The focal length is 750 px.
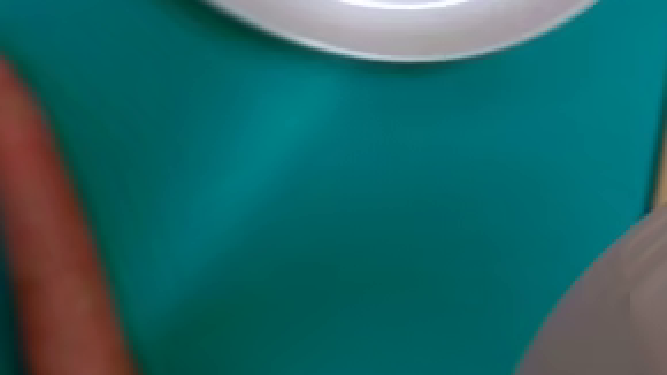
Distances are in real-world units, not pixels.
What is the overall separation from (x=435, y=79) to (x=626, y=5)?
67 millimetres

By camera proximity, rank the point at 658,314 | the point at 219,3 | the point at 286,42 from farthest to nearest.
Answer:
the point at 286,42 → the point at 219,3 → the point at 658,314

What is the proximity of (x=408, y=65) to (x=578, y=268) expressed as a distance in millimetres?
87

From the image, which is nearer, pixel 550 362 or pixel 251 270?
pixel 550 362

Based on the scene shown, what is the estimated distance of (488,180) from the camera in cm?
23.3

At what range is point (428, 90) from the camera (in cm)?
22.6

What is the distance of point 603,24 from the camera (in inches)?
9.09

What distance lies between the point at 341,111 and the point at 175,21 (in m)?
0.049

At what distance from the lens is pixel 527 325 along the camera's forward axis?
0.789 feet

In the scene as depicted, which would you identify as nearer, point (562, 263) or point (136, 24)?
point (136, 24)

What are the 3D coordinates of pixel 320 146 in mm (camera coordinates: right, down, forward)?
(-3, -12, 225)

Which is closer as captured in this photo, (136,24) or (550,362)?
(550,362)

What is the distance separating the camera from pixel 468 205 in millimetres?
233

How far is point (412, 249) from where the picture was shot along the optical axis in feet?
0.761

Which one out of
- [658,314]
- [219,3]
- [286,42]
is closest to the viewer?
[658,314]

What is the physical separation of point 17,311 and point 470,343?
12.9cm

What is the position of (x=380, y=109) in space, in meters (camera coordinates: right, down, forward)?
(0.015, -0.023, 0.225)

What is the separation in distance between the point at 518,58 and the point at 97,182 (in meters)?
0.125

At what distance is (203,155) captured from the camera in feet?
0.725

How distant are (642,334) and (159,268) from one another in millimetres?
170

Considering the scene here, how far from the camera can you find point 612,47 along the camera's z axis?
0.761ft

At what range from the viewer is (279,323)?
23.0 cm

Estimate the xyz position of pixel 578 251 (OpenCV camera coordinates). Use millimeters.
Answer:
(82, 21, 240)
